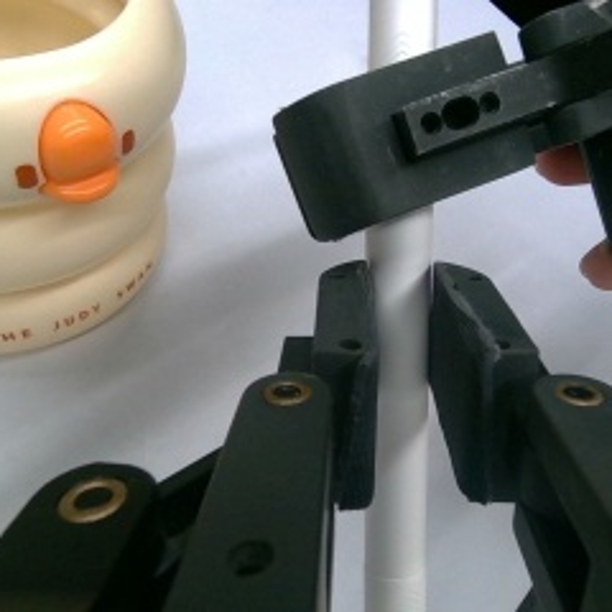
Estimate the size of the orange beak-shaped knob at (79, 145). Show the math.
Physical size ≈ 2.0 cm
Edge pixels: (79, 105), (79, 202)
Apparent size = 202 - 105 = 97 px
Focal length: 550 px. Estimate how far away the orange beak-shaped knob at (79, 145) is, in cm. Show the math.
Depth = focal length × physical size / apparent size = 550 × 2.0 / 97 = 11.3 cm
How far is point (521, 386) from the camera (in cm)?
7.8
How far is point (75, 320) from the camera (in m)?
0.159
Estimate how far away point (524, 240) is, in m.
0.291
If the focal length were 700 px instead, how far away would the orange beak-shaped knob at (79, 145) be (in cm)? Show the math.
Depth = focal length × physical size / apparent size = 700 × 2.0 / 97 = 14.4 cm
